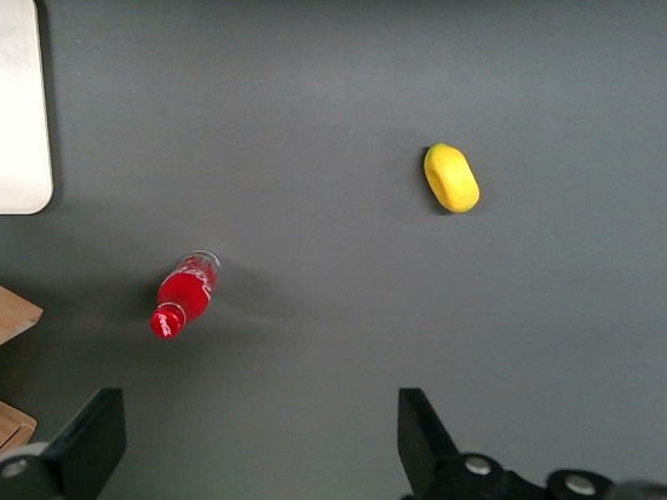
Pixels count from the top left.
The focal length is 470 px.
If we only count the gripper's forward direction, how far is the bottle near 182,294 from the fingertips? Reply in plain English.
Answer: I'd say 0.298 m.
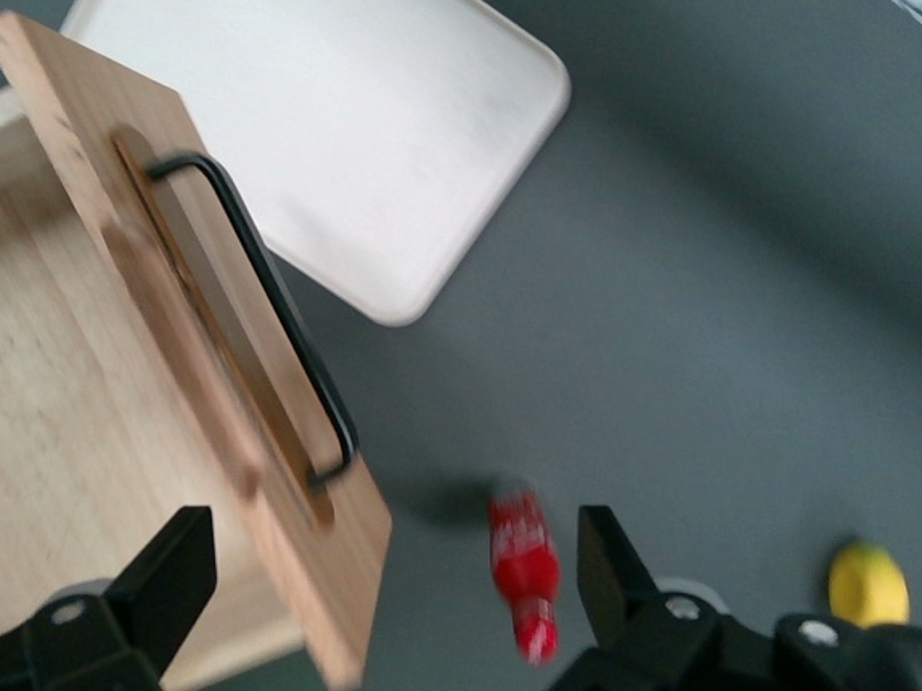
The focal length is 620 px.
If we only count the gripper's forward direction, how far is the red bottle from the fingertips? Reply in plain English.
Answer: I'd say 0.261 m.
